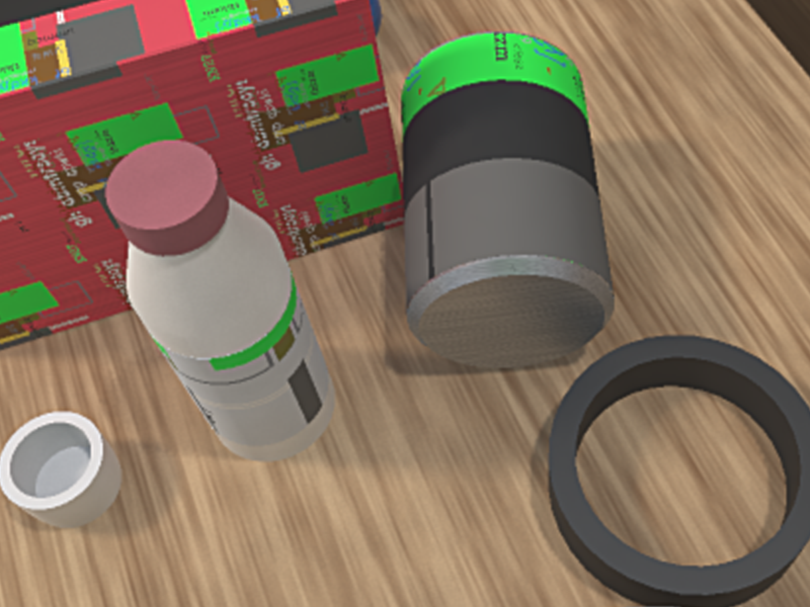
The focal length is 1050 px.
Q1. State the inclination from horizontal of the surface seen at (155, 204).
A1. 0°.

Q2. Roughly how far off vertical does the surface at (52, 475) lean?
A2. 89°.

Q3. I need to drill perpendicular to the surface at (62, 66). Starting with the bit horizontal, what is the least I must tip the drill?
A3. 89°.

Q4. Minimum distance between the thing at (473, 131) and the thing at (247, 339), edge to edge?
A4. 3.3 centimeters.

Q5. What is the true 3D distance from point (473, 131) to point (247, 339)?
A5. 11.2 centimeters.

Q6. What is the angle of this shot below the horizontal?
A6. 59°.

